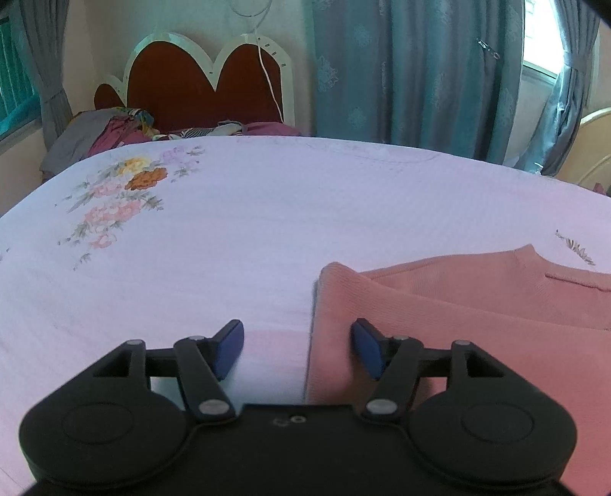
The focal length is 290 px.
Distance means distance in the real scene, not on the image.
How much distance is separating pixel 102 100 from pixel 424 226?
2.03 meters

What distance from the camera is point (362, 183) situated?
28.4 cm

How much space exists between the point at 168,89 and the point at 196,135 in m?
0.43

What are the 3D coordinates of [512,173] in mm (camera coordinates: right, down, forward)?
(304, -124, 310)

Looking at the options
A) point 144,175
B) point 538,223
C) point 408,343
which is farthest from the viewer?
point 144,175

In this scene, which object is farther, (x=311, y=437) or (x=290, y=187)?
(x=290, y=187)

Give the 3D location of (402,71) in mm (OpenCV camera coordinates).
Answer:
(394, -723, 868)

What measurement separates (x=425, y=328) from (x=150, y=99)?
1.69 m

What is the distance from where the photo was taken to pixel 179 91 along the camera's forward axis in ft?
3.88

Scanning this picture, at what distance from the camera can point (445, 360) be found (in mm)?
89

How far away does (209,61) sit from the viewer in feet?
3.50

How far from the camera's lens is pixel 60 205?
11.88 inches

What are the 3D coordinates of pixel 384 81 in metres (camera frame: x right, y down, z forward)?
(0.331, -0.695, 0.924)

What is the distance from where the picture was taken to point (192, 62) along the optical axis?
3.532 ft

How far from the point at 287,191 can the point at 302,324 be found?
0.15 m

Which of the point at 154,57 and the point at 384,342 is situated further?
the point at 154,57

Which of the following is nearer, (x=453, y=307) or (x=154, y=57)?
(x=453, y=307)

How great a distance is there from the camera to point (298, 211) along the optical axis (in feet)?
0.82

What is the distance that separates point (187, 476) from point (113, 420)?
24 millimetres

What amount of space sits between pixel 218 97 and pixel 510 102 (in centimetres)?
128.2

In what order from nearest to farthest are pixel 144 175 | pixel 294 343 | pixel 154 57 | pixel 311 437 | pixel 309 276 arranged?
1. pixel 311 437
2. pixel 294 343
3. pixel 309 276
4. pixel 144 175
5. pixel 154 57

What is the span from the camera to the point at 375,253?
20.5 cm

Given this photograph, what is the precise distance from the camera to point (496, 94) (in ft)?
2.53
